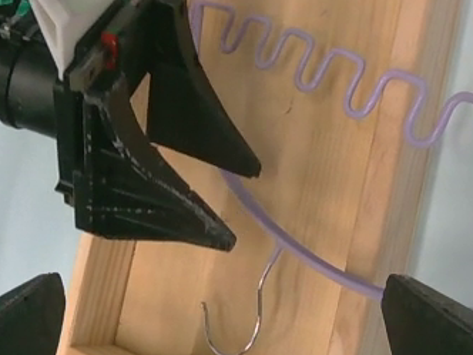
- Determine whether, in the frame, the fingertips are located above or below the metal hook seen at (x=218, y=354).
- Above.
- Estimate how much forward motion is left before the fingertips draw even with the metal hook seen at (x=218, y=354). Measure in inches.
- 3.6 inches.
